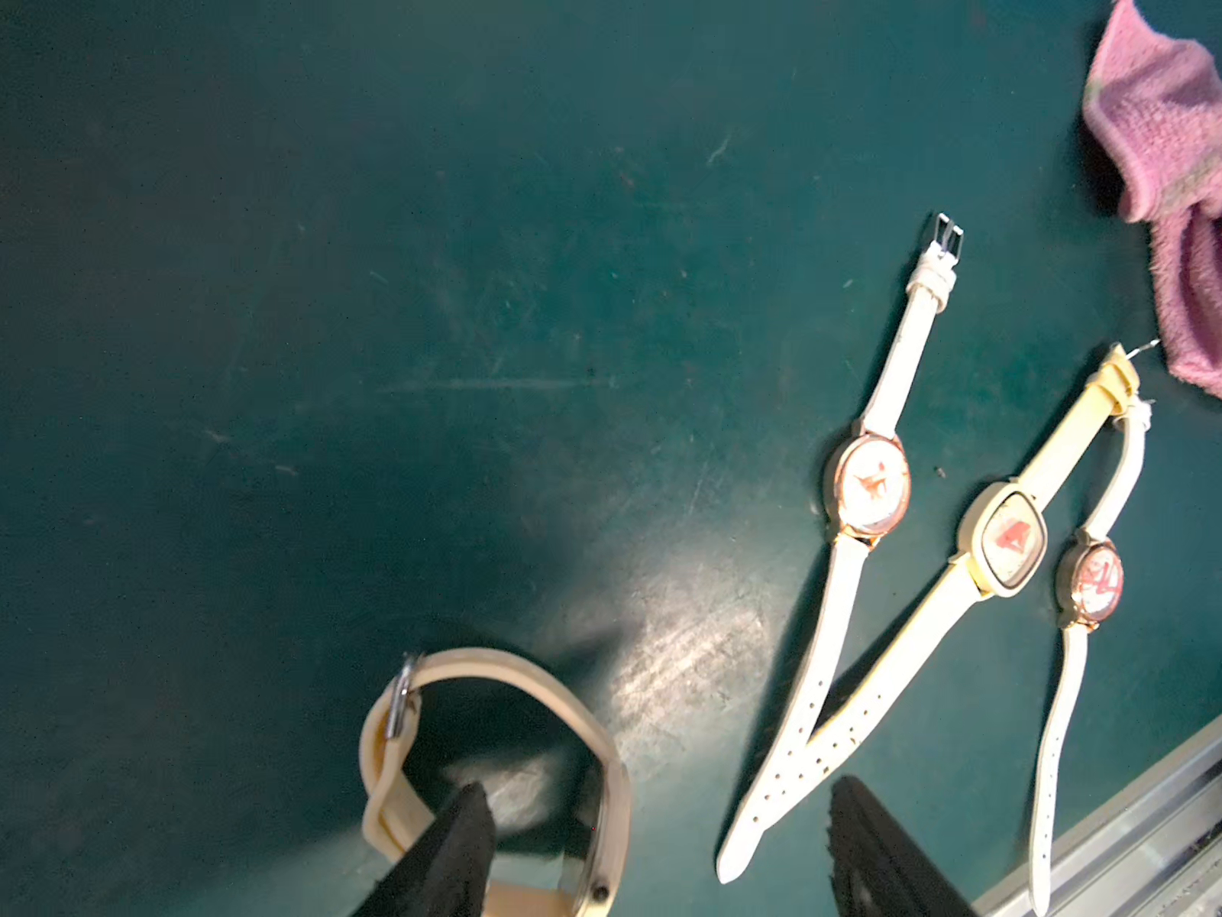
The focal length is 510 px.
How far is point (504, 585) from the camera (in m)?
0.127
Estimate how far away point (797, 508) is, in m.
0.156
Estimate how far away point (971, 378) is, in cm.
17.8
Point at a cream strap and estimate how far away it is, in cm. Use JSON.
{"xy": [396, 816], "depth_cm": 11.2}
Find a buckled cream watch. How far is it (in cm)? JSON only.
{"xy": [864, 485], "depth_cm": 15.5}
